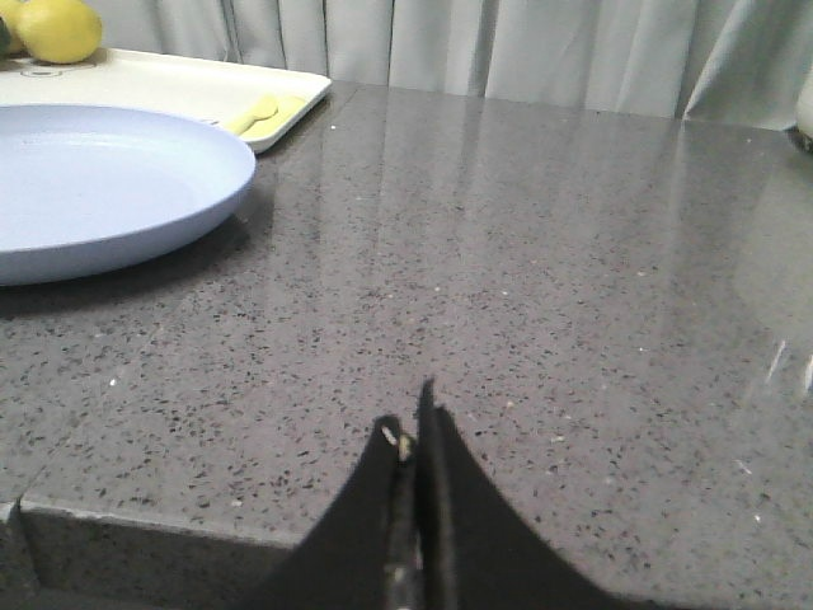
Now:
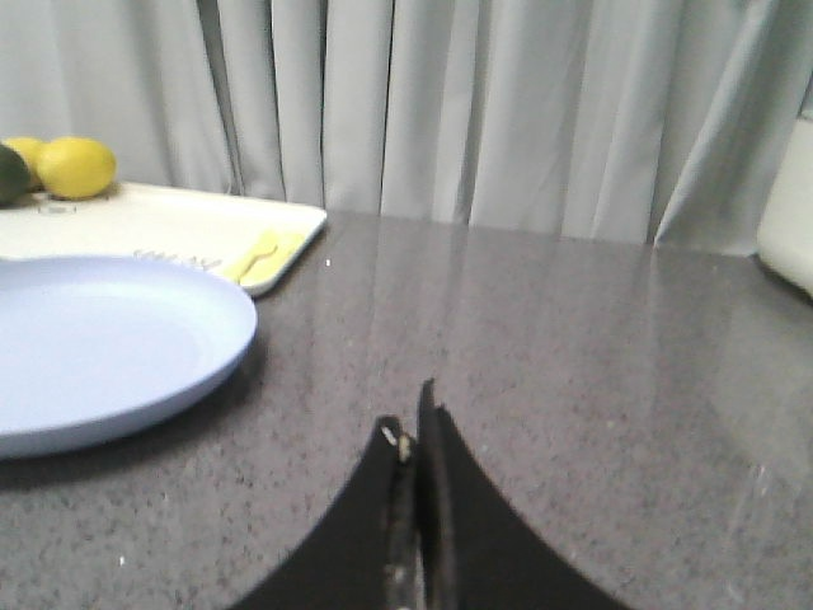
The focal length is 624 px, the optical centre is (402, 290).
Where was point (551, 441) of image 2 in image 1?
[577, 288]
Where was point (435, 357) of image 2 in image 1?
[450, 213]
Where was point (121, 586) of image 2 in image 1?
[112, 404]
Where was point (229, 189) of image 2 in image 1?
[225, 57]
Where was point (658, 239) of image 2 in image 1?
[688, 111]
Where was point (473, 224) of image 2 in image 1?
[489, 96]
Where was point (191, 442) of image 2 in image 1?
[187, 280]
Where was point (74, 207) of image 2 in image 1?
[59, 71]
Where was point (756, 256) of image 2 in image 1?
[794, 129]
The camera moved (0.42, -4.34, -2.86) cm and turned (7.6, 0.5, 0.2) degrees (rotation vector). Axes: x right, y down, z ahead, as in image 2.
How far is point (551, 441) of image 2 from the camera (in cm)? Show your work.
Same point in image 1: (577, 288)
Lens distortion: small
With the camera's turn undone = (577, 288) rotated by (-7.6, -0.5, -0.2) degrees = (573, 371)
Shift in y = 371 - 441 = -70 px
Pixels from centre = 371 - 290 = 81 px
Depth = (focal length * move down - pixels from centre * move ahead) / shift = (624 * (-4.34) - 81 * (-2.86)) / (-70) = (-2708.16 - (-231.66)) / (-70) = -2476.5 / (-70) = 35.4 cm
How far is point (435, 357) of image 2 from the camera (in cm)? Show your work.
Same point in image 1: (450, 213)
Lens distortion: small
With the camera's turn undone = (450, 213) rotated by (-7.6, -0.5, -0.2) degrees = (444, 296)
Shift in y = 296 - 357 = -61 px
Pixels from centre = 296 - 290 = 6 px
Depth = (focal length * move down - pixels from centre * move ahead) / shift = (624 * (-4.34) - 6 * (-2.86)) / (-61) = (-2708.16 - (-17.16)) / (-61) = -2691 / (-61) = 44.1 cm
